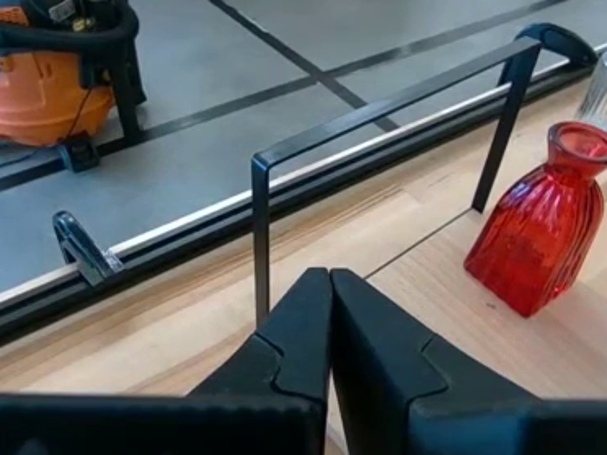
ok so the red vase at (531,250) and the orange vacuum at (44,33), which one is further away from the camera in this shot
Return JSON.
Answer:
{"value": "orange vacuum"}
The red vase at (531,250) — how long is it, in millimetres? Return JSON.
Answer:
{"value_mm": 116}
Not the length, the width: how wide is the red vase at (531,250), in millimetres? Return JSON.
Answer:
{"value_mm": 54}
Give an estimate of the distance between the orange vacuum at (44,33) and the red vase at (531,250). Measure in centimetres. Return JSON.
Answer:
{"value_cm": 157.0}
